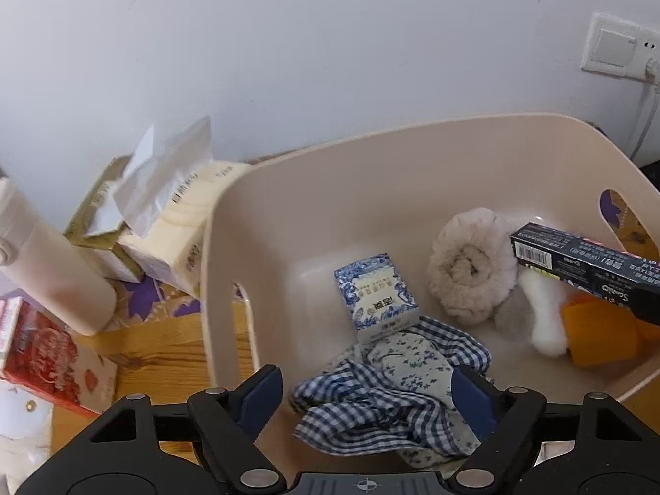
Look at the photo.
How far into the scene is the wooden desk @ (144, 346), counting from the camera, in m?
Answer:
Its depth is about 0.288 m.
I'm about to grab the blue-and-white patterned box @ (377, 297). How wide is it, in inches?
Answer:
1.8 in wide.
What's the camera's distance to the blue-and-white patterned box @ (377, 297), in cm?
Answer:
Depth: 27.0 cm.
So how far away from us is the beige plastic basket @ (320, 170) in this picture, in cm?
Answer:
The beige plastic basket @ (320, 170) sits about 23.3 cm away.
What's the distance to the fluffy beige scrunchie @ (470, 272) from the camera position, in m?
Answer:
I'd say 0.261 m.
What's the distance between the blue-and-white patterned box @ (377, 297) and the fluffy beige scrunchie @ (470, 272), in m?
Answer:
Straight line: 0.071 m.
